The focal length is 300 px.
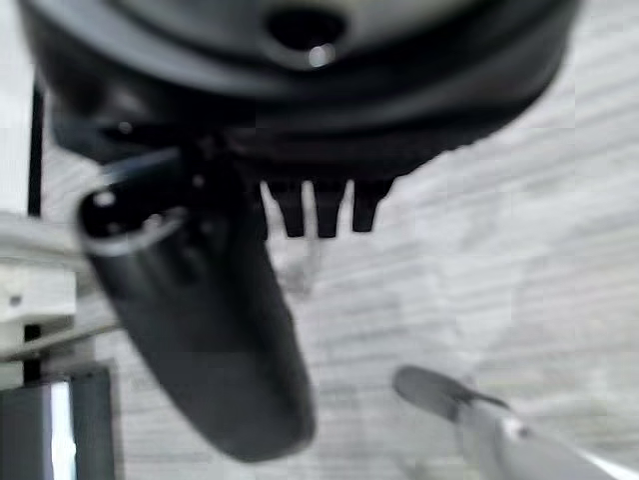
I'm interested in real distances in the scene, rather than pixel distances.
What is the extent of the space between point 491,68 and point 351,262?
1.945ft

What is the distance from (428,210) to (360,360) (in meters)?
0.325

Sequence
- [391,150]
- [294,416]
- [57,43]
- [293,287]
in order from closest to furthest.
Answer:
[57,43]
[391,150]
[294,416]
[293,287]

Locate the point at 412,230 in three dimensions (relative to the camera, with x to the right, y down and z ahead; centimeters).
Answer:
(18.6, -4.0, 59.2)

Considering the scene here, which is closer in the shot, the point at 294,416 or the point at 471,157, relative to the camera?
the point at 294,416

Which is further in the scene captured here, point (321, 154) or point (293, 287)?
point (293, 287)

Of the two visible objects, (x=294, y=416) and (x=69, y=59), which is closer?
(x=69, y=59)

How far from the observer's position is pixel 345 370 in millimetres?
617

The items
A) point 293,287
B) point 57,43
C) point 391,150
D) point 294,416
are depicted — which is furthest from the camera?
point 293,287

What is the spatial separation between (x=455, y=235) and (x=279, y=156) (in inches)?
21.87

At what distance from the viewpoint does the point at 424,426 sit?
53.5 centimetres

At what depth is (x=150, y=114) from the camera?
0.052 meters

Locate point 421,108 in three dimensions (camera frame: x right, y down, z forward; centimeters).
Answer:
(1.8, -2.5, 5.2)

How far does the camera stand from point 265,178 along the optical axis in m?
0.105

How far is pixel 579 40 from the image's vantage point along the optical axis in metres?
0.512

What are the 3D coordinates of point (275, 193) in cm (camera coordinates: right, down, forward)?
(-2.0, -2.7, 14.1)

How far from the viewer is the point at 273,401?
0.107 meters

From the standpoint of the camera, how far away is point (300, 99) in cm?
5.3

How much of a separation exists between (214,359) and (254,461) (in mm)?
78

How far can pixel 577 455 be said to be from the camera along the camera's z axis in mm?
207

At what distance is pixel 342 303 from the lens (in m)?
0.637

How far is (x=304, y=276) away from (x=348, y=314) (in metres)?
0.134

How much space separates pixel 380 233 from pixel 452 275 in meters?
0.157
